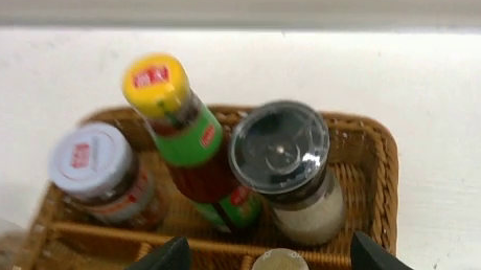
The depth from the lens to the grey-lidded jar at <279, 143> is 25 cm.
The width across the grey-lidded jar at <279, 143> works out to 5 cm.
